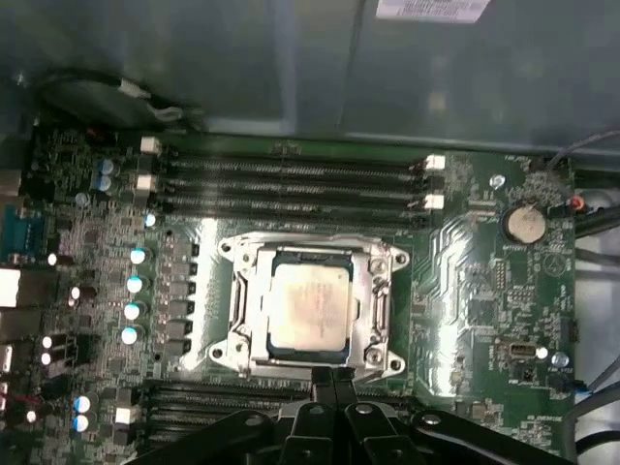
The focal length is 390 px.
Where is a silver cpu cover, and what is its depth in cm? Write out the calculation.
Pixel: (311, 293)
Edge pixels: (231, 303), (389, 310)
Span in pixels = √((389 − 231)² + (310 − 303)²) = 158 px
Physical span ≈ 8.2 cm
Depth = focal length × physical span ÷ span in pixels = 390 × 8.2 ÷ 158 = 20.2 cm
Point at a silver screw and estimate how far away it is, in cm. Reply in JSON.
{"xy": [496, 181], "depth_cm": 21.0}
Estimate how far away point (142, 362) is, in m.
0.202
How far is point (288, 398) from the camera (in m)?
0.196
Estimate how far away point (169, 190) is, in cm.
20.6
